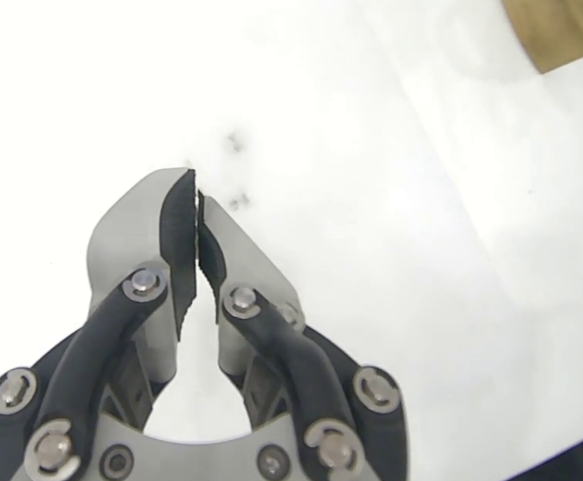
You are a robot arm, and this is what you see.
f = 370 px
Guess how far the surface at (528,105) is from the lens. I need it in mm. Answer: 177
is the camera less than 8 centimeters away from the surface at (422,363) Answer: Nope
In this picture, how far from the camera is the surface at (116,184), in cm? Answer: 16.2
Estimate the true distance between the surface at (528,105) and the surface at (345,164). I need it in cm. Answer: 8.4
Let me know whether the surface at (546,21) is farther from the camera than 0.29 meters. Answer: Nope
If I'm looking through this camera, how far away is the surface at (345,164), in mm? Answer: 171
